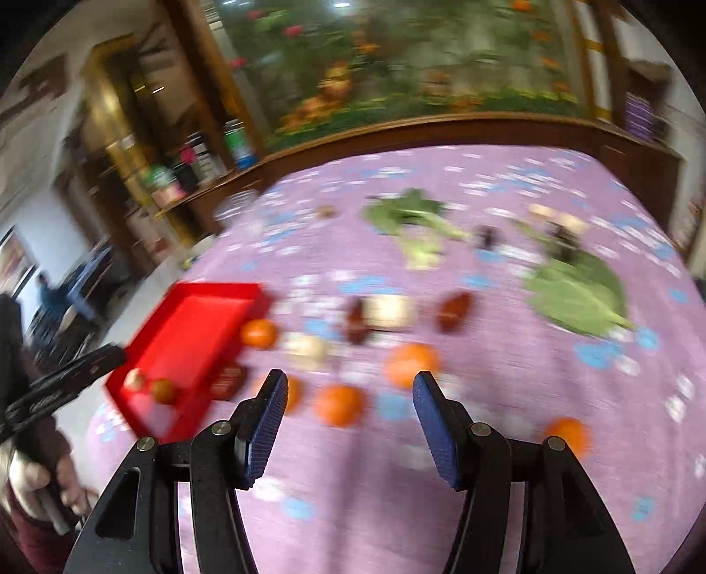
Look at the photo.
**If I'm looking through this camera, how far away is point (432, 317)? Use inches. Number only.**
9.2

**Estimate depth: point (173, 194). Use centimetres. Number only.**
153.9

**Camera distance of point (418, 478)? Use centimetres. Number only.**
14.6

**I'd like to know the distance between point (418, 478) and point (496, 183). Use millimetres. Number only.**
434

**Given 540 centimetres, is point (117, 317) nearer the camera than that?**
Yep.

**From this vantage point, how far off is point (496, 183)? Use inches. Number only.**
14.5

